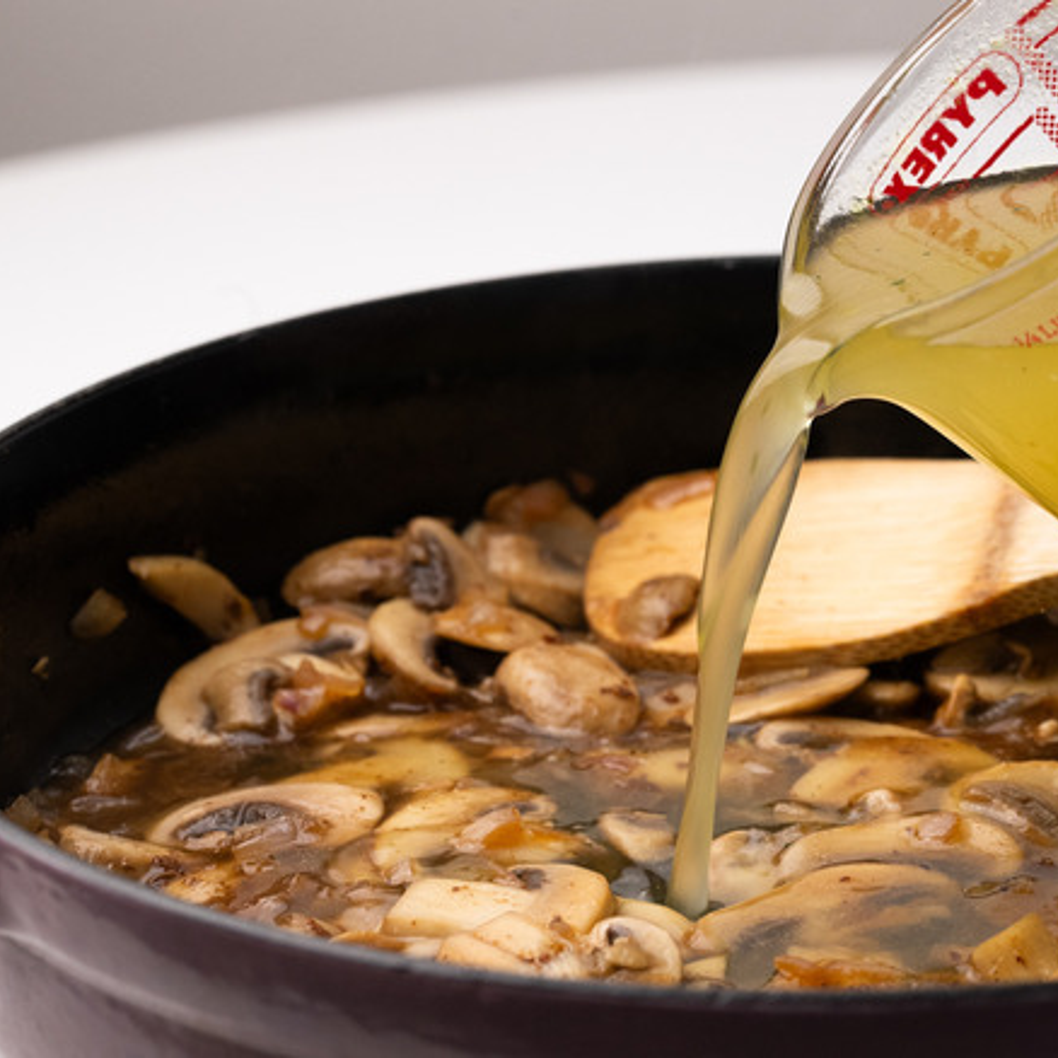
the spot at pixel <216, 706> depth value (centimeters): 60.9
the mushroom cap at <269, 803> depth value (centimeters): 56.3
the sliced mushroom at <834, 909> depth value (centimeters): 50.0
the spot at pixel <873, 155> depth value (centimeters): 53.2
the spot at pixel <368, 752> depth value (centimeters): 59.6
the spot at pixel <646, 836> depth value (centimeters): 55.4
